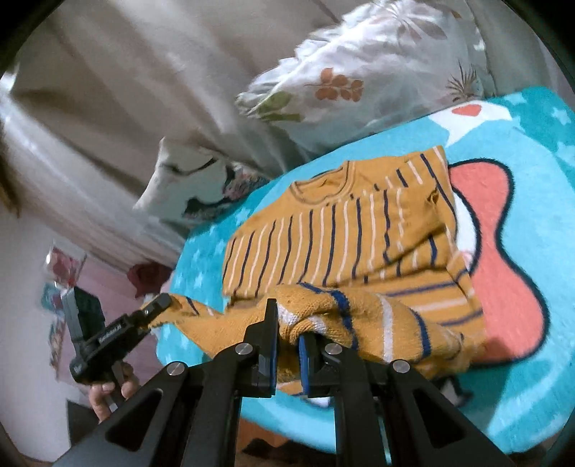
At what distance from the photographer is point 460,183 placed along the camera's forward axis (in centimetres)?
20.9

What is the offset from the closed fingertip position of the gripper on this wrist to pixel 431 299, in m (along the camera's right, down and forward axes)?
(0.150, 0.017, 0.054)

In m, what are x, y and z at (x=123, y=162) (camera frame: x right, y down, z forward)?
(-0.510, -0.269, 0.532)

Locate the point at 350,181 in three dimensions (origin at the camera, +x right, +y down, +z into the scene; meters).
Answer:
(0.108, -0.105, 0.333)

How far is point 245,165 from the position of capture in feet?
1.830

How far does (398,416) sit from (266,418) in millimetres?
297

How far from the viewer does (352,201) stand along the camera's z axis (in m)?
0.296

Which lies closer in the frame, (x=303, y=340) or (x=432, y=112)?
(x=303, y=340)

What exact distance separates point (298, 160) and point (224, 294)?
1.222 feet

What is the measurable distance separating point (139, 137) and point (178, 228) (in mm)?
397

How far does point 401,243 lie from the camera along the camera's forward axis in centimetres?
21.4

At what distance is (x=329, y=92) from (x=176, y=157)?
344 mm

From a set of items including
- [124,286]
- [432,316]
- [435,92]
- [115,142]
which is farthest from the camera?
[124,286]

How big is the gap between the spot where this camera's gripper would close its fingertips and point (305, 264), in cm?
18.9

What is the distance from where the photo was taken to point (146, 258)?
136.4 cm

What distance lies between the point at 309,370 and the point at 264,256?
0.314 meters

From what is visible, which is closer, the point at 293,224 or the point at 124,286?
the point at 293,224

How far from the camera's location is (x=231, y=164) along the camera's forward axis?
1.742 ft

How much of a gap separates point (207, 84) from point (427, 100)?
0.428m

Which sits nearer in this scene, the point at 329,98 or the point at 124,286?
the point at 329,98

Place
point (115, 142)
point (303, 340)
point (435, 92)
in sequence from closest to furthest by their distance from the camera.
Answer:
point (303, 340), point (435, 92), point (115, 142)

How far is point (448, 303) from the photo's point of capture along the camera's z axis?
167 mm

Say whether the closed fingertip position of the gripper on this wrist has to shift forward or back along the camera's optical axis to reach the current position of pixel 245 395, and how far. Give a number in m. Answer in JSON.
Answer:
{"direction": "back", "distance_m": 0.065}

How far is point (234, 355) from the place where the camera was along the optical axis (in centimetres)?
7.2

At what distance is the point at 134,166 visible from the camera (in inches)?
21.70

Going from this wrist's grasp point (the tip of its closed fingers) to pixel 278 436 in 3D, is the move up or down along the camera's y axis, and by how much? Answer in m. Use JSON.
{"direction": "down", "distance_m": 0.229}

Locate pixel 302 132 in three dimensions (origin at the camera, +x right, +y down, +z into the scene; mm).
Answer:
(39, -232, 401)
